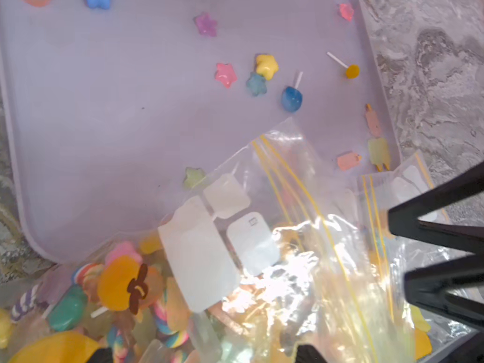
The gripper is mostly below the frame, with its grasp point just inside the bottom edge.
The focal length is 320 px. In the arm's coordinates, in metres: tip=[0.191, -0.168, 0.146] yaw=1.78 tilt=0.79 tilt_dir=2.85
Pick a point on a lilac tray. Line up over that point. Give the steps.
Lilac tray: pixel (121, 112)
Spot straight below the gripper: (141, 315)
Error right in the image ≈ -0.006 m
Error up in the image ≈ 0.128 m
Image right, in the arm's axes = (cos(yaw), sin(yaw)) = (cos(1.78), sin(1.78)) = (-0.208, 0.978)
Image up, in the arm's axes = (-sin(yaw), cos(yaw)) = (-0.978, -0.208)
Move = error right * image right + error up * image up = -0.006 * (-0.208, 0.978) + 0.128 * (-0.978, -0.208) = (-0.124, -0.032) m
Target = tip + move = (0.191, -0.168) + (-0.124, -0.032) = (0.067, -0.200) m
Length of the move = sqrt((-0.124)^2 + (-0.032)^2) = 0.128 m
Lined up before the move (within 0.02 m)? 0.128 >= 0.02, so no
